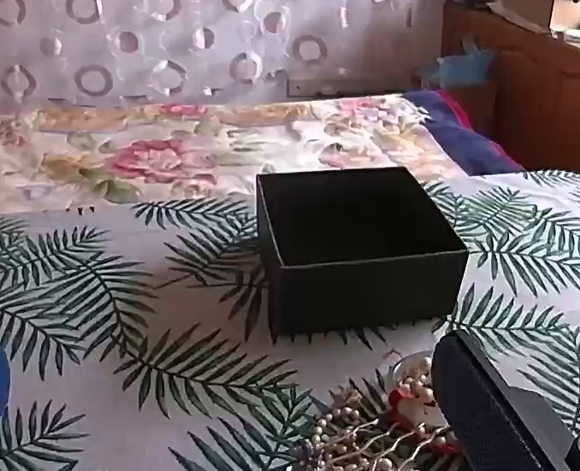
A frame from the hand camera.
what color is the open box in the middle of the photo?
the open box in the middle is black.
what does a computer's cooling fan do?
it moves air through the computer to keep its parts from overheating.
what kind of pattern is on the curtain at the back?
rings and circles
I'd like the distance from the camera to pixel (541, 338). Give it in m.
0.34
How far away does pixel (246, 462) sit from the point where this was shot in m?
0.26
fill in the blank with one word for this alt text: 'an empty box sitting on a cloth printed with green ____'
leaves
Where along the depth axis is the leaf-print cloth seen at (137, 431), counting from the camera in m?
0.27
